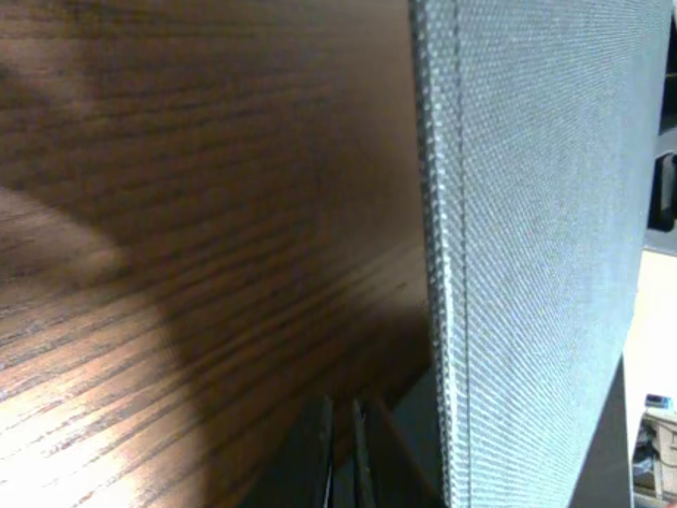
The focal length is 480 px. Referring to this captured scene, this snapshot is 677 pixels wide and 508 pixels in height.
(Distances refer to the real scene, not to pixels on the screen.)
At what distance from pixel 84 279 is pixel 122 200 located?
2.3cm

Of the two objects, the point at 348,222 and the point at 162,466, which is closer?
the point at 162,466

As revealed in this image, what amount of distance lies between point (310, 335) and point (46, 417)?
9.2cm

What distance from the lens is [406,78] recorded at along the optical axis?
242 mm

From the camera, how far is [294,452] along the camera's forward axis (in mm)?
68

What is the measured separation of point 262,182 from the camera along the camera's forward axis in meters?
0.167

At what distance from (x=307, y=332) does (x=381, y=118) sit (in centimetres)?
10.7

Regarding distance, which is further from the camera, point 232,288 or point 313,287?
point 313,287

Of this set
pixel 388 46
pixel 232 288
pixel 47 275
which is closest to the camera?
pixel 47 275

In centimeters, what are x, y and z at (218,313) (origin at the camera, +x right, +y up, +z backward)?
(-3.8, -1.9, -15.2)

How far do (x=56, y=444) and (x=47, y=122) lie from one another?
0.078 m

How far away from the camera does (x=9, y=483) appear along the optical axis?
108mm

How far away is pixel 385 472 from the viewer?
0.207 feet

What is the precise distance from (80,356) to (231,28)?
0.111 m

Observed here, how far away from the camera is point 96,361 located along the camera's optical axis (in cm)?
12.3

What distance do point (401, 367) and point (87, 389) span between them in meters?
0.147

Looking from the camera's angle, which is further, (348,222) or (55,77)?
(348,222)

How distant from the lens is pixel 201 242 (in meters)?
0.148

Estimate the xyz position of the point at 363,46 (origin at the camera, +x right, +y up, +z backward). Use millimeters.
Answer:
(11, 94, -214)

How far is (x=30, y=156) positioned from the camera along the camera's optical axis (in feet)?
0.370

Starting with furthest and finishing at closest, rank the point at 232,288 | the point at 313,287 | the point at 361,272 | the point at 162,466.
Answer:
the point at 361,272, the point at 313,287, the point at 232,288, the point at 162,466

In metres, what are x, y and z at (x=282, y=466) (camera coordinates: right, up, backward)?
(-0.008, -0.029, -0.065)

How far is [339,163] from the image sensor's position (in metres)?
0.199
